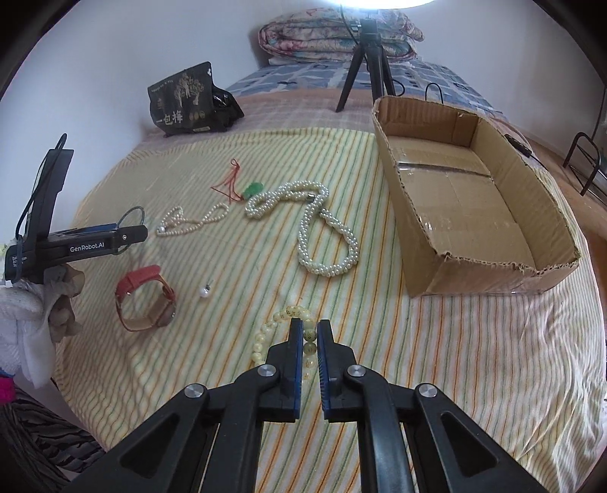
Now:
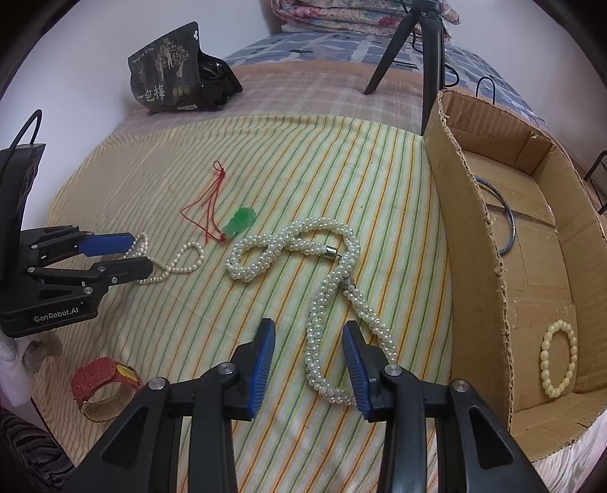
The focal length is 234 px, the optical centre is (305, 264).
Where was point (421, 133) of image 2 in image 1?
[375, 132]
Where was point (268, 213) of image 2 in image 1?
[270, 184]
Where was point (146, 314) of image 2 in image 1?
[183, 250]
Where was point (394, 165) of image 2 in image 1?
[352, 151]
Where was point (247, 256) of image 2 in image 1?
[258, 206]
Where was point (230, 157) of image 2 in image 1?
[242, 158]
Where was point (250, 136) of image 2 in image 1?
[255, 144]
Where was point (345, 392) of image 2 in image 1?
[326, 267]
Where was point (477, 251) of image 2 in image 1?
[391, 169]
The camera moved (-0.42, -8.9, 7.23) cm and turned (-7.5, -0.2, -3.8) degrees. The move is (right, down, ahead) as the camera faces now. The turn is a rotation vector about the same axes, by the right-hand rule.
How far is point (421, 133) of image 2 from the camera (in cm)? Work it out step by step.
In image 1: (375, 132)
Lens distortion: too large to triangulate
Depth by eye ≈ 20.2 cm
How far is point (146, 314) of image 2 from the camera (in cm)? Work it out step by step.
In image 1: (183, 250)
Lens distortion: too large to triangulate
Depth by eye ≈ 14.5 cm
